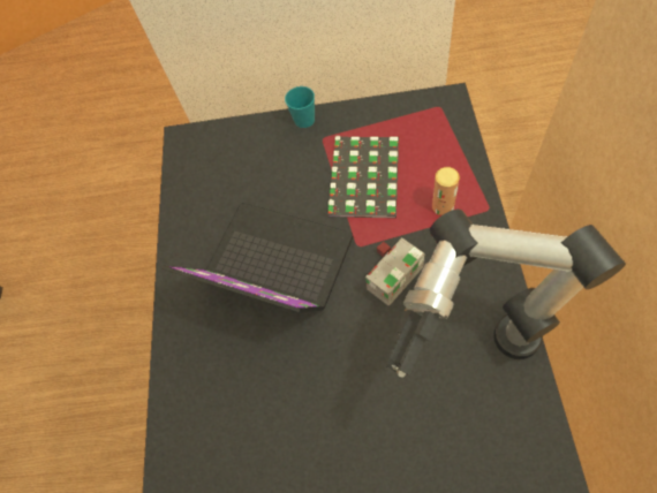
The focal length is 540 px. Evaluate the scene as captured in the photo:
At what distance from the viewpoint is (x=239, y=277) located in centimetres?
128.9

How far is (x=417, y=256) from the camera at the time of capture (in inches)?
47.19

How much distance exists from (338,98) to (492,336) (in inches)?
40.73

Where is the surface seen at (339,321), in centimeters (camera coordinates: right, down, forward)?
(2.5, 17.1, 122.0)

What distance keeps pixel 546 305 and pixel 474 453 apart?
33.6 cm

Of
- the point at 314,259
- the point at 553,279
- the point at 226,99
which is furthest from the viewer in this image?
the point at 226,99

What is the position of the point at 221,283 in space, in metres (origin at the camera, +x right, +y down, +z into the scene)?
(-0.215, 0.076, 1.092)

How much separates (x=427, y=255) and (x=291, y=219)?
0.348 metres

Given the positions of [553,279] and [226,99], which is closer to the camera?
[553,279]

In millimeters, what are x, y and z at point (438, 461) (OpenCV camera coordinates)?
(218, 426, 1059)

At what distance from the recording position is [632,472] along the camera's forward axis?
1.481 m

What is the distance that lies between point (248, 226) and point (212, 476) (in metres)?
0.579

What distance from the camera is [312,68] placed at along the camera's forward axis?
5.648ft

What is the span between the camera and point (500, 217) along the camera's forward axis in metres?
1.301

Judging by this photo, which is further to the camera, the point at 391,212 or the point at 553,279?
the point at 391,212

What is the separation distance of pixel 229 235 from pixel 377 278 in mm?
401

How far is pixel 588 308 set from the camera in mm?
1623

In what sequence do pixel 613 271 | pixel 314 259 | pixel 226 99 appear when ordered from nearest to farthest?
1. pixel 613 271
2. pixel 314 259
3. pixel 226 99

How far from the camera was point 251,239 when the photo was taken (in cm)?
133.3

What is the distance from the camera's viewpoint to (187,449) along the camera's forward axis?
1125 millimetres

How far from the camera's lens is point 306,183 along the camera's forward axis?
4.627 ft

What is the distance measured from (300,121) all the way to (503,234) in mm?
738

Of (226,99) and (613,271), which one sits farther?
(226,99)
